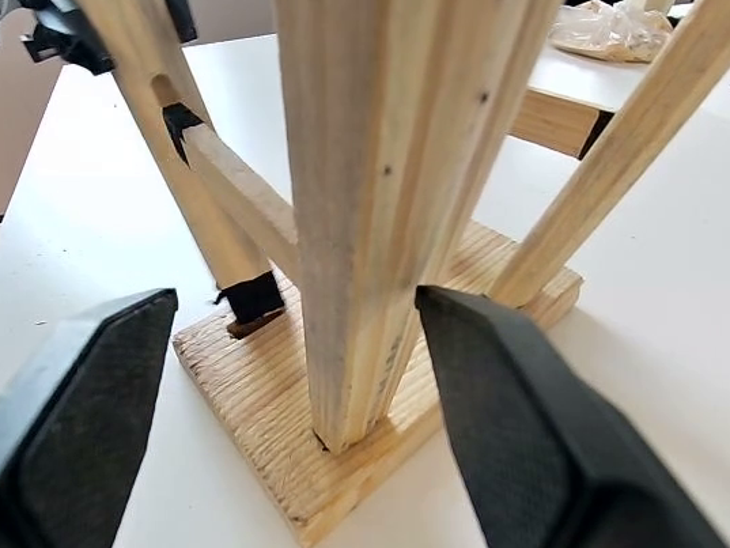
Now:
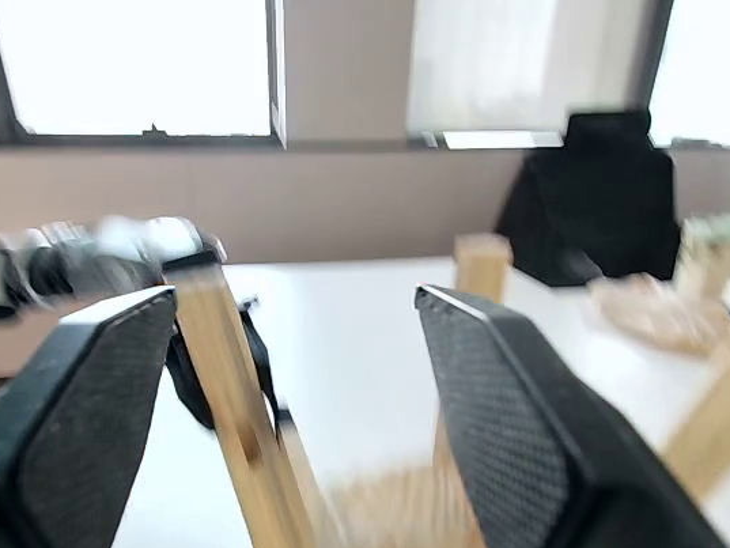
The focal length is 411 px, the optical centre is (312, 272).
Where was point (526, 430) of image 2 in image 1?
on the gripper
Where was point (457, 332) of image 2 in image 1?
on the gripper
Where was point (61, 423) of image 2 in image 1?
on the gripper
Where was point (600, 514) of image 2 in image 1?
on the gripper
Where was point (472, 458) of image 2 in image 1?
on the gripper
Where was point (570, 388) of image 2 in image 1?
on the gripper
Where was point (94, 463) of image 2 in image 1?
on the gripper
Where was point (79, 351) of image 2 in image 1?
on the gripper
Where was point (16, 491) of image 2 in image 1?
on the gripper
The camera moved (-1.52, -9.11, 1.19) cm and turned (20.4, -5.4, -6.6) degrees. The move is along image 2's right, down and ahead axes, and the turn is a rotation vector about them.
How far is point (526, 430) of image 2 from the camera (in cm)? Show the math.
In image 1: it moves with the camera, so can't triangulate
Depth by eye ~ 6.0 cm
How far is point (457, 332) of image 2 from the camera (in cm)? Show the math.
In image 1: it moves with the camera, so can't triangulate
Depth by eye ~ 8.0 cm
